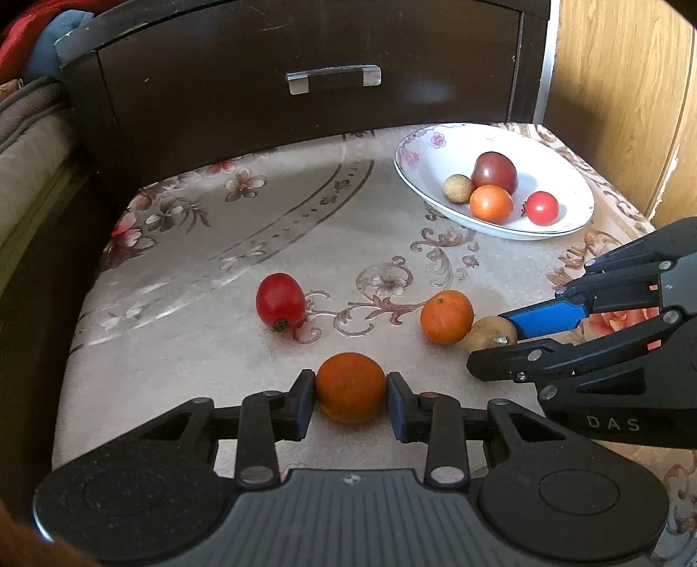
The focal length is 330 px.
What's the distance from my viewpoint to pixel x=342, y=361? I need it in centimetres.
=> 14.7 centimetres
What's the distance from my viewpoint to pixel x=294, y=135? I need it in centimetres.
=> 30.8 centimetres
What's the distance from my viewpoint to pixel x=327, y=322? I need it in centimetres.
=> 19.9 centimetres
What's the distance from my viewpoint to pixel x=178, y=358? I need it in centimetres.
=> 18.2 centimetres
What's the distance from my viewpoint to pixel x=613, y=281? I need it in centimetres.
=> 11.9 centimetres
